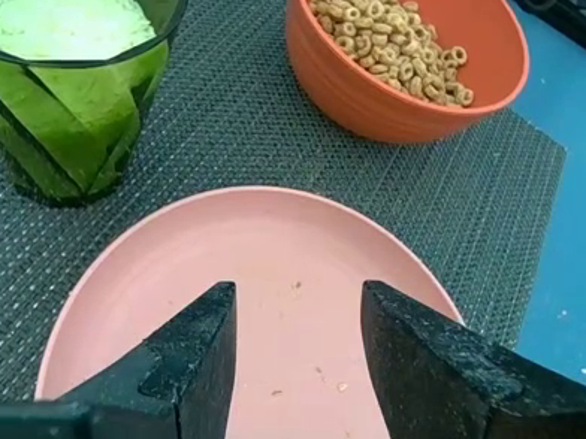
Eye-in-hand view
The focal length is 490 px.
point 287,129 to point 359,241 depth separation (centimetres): 4.7
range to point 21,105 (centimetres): 15.1
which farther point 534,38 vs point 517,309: point 534,38
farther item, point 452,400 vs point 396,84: point 396,84
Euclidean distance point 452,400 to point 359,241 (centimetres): 18.8
